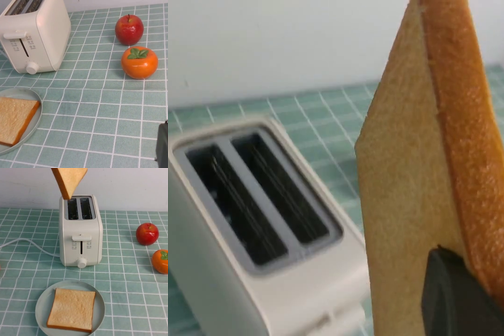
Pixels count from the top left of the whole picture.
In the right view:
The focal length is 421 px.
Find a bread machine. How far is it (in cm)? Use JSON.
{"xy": [185, 242], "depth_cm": 36.5}
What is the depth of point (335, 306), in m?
0.337
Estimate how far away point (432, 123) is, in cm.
10.5
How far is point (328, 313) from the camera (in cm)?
33.4
